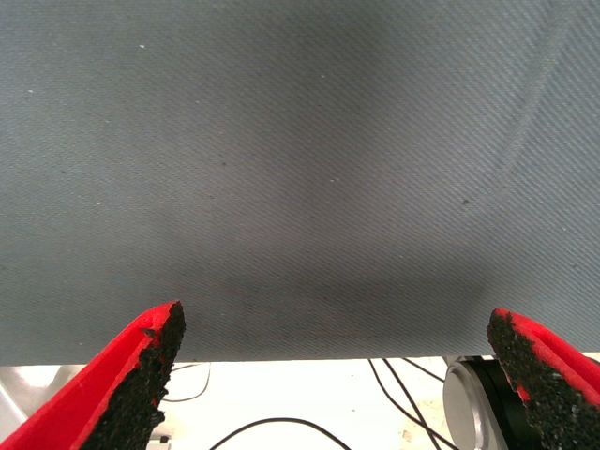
### Looking at this photo, what's the depth of pixel (232, 50) (m)?
~0.080 meters

### Does pixel (150, 280) or pixel (185, 35) sit farther from the camera?
pixel (150, 280)

### Camera distance of pixel (517, 139) (m)?
~0.092 meters

### Pixel (32, 96) — depth (m)?
~0.084 meters

### What's the distance between pixel (517, 139) and pixel (185, 35) (m)?
~0.083 meters

